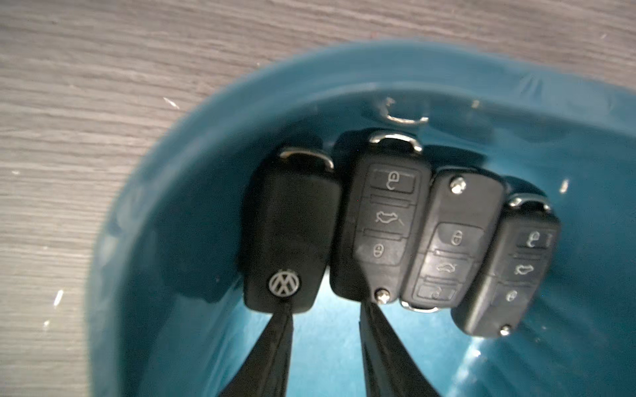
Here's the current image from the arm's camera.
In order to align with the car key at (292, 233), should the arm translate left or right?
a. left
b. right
a
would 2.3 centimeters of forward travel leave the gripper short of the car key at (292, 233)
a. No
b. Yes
a
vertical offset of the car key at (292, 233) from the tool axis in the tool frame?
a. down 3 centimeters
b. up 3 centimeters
b
